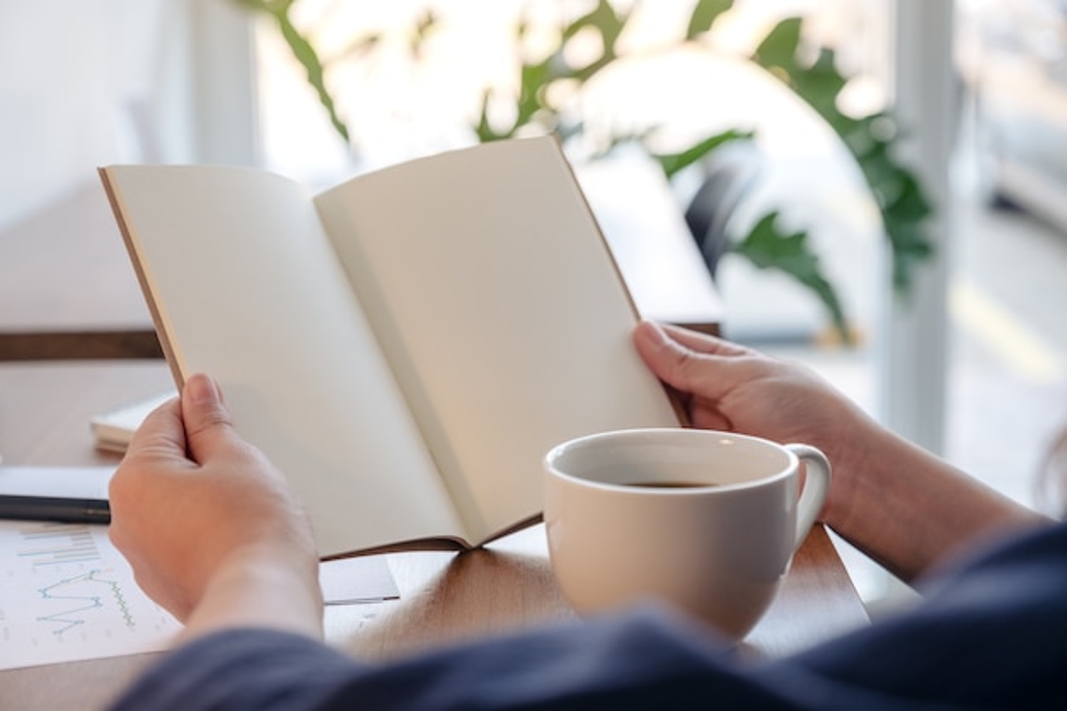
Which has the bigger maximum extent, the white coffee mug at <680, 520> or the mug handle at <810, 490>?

the white coffee mug

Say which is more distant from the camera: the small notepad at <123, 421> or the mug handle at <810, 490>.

the small notepad

